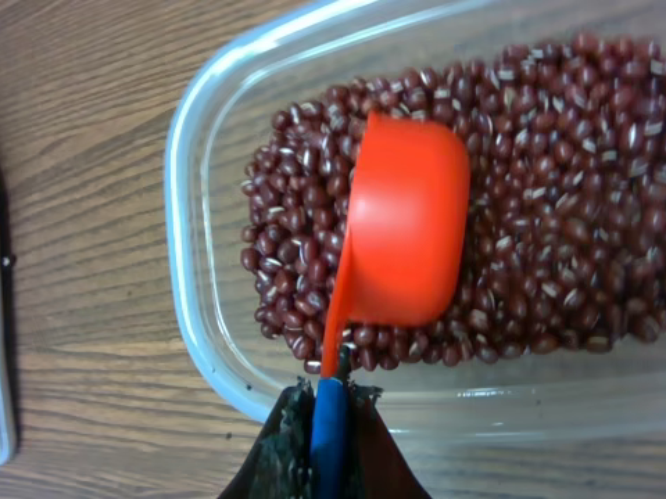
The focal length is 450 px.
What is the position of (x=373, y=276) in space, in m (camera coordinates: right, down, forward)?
(0.011, 0.007, 0.116)

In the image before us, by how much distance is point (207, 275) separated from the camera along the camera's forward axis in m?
0.220

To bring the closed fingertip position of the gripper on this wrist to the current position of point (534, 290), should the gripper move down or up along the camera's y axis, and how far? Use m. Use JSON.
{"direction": "up", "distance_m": 0.022}

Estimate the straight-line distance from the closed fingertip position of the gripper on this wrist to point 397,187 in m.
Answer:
0.055

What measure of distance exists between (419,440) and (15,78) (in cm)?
31.0

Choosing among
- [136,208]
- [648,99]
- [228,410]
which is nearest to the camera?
[648,99]

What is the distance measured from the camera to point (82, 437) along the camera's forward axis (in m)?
0.245

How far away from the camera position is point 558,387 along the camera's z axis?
0.162 metres

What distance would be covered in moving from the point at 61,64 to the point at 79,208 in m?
0.088

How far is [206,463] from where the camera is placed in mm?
216

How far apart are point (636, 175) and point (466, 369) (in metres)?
0.090

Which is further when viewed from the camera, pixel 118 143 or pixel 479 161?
pixel 118 143

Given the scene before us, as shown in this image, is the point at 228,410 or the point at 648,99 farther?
the point at 228,410

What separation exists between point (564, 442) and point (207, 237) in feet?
0.569

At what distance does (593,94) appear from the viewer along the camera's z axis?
12.5 centimetres

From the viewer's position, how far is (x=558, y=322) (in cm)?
12.8

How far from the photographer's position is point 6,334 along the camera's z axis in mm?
270

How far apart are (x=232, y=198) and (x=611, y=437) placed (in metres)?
0.181

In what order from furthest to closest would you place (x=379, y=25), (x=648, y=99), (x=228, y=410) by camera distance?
(x=228, y=410) > (x=379, y=25) > (x=648, y=99)

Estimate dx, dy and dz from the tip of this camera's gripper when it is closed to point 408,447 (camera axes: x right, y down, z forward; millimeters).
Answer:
(29, 45, 86)

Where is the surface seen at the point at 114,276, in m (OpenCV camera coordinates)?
(-0.117, 0.014, 0.241)

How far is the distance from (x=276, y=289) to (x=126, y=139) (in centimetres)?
15.1

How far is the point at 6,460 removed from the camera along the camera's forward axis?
256 mm

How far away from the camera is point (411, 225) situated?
0.112 meters

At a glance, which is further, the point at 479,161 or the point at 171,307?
the point at 171,307

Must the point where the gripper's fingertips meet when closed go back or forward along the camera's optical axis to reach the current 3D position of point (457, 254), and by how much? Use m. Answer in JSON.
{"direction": "forward", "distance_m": 0.024}

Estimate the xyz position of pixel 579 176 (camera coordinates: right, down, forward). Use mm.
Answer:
(72, -21, 130)
